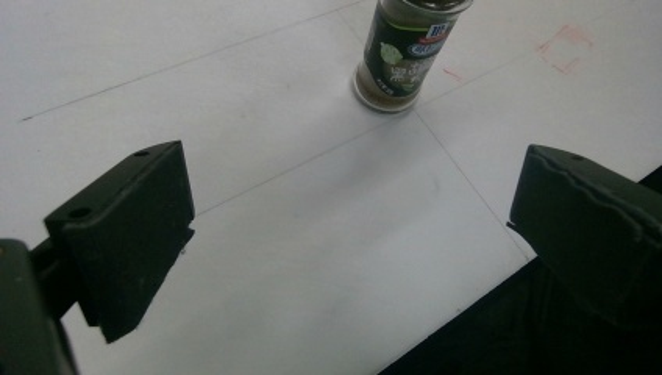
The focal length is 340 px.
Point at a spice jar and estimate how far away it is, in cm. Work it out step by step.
Pixel: (406, 53)
Endpoints: (371, 25), (433, 61)
Span in pixels = sqrt((433 - 371)^2 + (61 - 25)^2) = 72 px
Real span ≈ 3.5 cm
Depth = focal length * real span / span in pixels = 340 * 3.5 / 72 = 16.5 cm
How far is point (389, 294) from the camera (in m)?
0.166
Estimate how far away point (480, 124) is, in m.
0.211
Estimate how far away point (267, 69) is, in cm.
20.9
